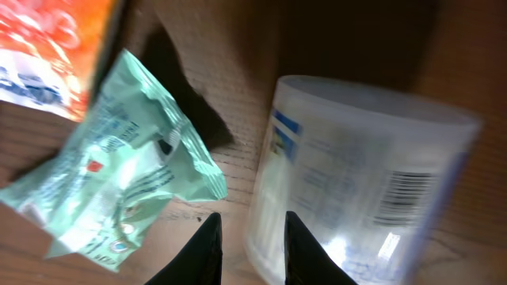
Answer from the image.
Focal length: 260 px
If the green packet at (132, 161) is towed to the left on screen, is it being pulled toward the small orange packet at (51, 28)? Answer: Yes.
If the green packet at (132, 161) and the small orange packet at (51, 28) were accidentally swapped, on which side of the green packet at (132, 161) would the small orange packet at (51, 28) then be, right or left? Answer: Right.
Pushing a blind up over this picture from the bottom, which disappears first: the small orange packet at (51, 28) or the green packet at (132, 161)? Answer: The green packet.
